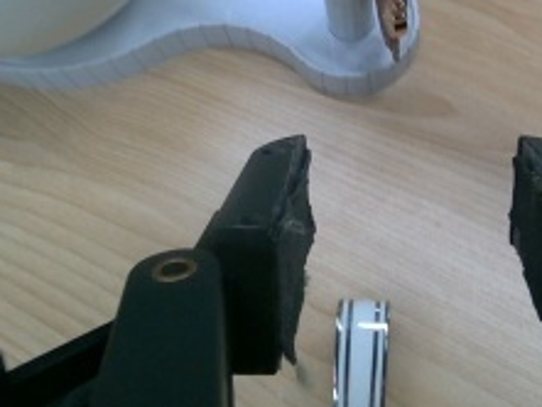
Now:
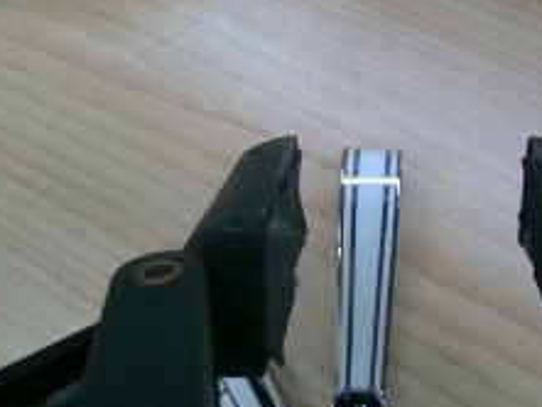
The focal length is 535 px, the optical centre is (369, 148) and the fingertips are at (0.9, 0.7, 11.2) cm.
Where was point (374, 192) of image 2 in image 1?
[365, 336]
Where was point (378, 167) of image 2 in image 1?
[369, 315]
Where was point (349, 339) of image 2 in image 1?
out of view
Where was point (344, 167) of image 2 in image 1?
[339, 316]
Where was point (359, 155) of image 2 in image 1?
[352, 305]
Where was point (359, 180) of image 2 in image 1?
[352, 325]
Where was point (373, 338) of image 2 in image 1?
out of view
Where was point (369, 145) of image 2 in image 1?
[362, 293]
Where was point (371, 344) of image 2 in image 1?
out of view
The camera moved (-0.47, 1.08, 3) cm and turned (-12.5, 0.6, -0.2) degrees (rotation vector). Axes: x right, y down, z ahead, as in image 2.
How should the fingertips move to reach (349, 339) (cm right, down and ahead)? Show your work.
In image 1: out of view, so can't triangulate
Depth ≈ 15.5 cm
Right of the camera = (x - centre x) * depth / focal length = (349 - 369) * 15.5 / 535 = -0.6 cm
Down from the camera = (y - centre y) * depth / focal length = (339 - 148) * 15.5 / 535 = 5.5 cm
From the fingertips = (right, down, depth) - fingertips = (-0.6, 5.5, 15.5) - (0.9, 0.7, 11.2) = (-1.5, 4.8, 4.3) cm
Would closing now pinch that exact spot? no
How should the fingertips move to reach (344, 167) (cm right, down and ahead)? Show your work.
In image 1: (339, 316)
Lens distortion: small
With the camera's turn undone = (339, 316) rotated by (12.5, -0.6, 0.2) degrees = (334, 194)
Parallax in y = 194 - 167 = 27 px
Pixels from centre = 194 - 148 = 46 px
Depth = (focal length * move down - pixels from centre * move ahead) / parallax = (535 * 1.08 - 46 * 3) / 27 = (577.8 - 138) / 27 = 439.8 / 27 = 16.3 cm
Right of the camera = (x - centre x) * depth / focal length = (344 - 369) * 16.3 / 535 = -0.8 cm
Down from the camera = (y - centre y) * depth / focal length = (167 - 148) * 16.3 / 535 = 0.6 cm
From the fingertips = (right, down, depth) - fingertips = (-0.8, 0.6, 16.3) - (0.9, 0.7, 11.2) = (-1.7, -0.1, 5.1) cm
Would closing now pinch that exact spot? no
